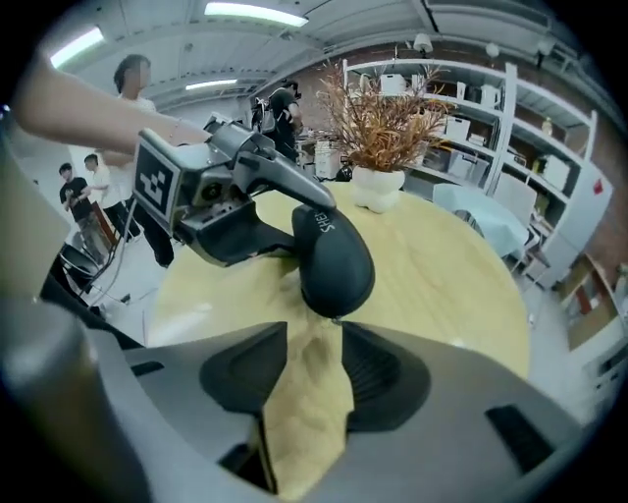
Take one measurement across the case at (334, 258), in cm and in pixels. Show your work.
Physical size ~ 5.9 cm
Edges: (299, 265), (370, 253)
Size in the image = sqrt((370 - 299)**2 + (265 - 253)**2) = 72 px
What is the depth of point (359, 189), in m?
0.27
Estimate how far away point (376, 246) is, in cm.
20.3
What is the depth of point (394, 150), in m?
0.19
